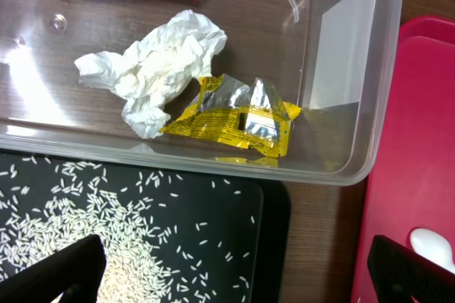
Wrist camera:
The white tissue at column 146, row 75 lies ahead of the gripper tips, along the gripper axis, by 5.0 in.
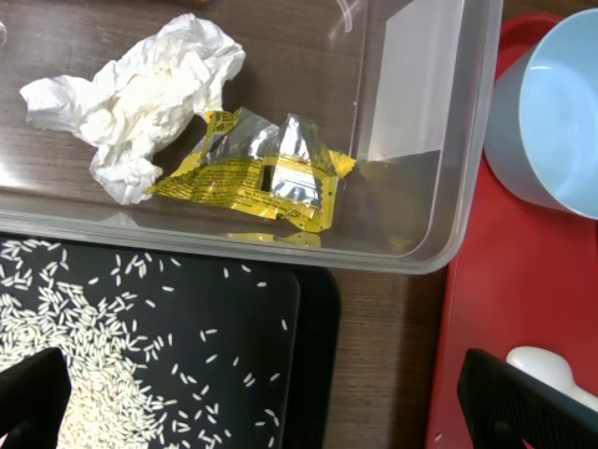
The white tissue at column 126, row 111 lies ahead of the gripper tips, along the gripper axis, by 5.0 in.
